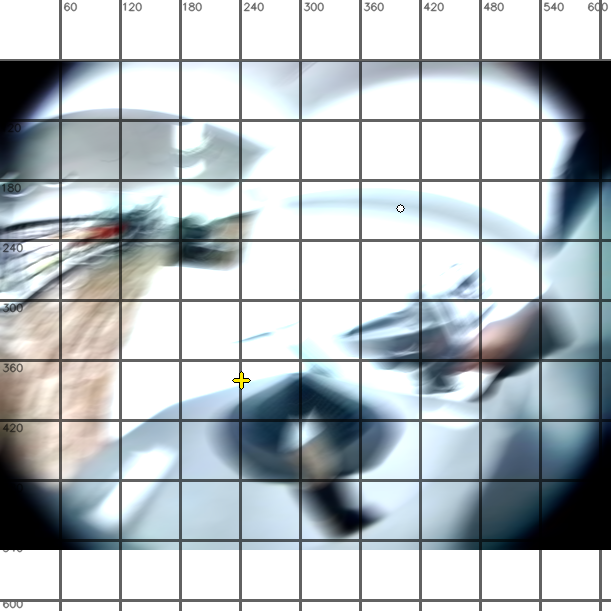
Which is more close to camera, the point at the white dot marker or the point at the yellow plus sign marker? The point at the yellow plus sign marker.
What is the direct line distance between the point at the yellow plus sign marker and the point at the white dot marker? 42.9 inches.
